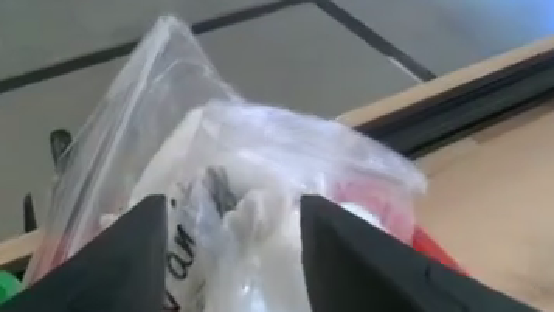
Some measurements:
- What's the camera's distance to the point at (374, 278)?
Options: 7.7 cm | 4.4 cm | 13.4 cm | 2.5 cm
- 7.7 cm
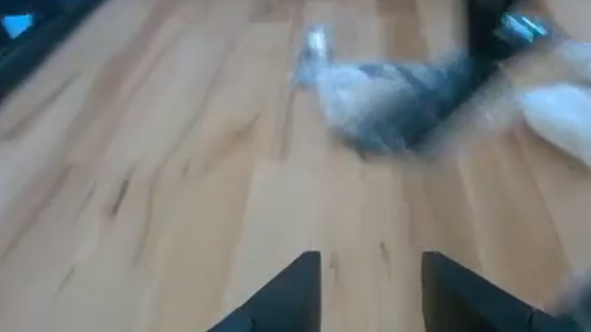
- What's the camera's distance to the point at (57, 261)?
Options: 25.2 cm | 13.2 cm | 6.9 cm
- 25.2 cm
